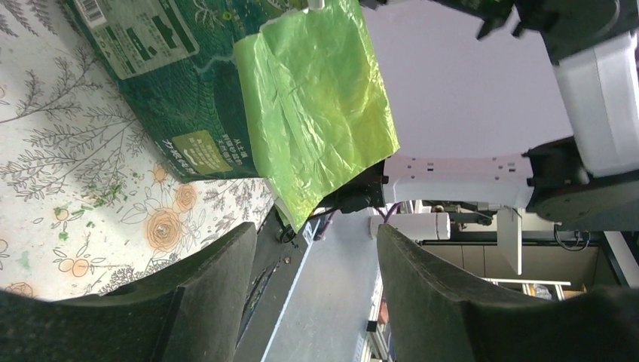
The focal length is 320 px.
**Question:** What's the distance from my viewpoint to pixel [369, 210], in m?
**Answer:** 0.921 meters.

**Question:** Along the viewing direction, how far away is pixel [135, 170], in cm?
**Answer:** 28.6 centimeters.

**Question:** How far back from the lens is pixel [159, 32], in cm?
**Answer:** 22.4 centimeters.

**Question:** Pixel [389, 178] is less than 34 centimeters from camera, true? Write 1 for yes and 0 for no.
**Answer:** 0

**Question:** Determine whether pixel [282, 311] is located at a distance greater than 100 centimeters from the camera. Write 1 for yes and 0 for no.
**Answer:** 0

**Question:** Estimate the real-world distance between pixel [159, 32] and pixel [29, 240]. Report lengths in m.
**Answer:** 0.164 meters.

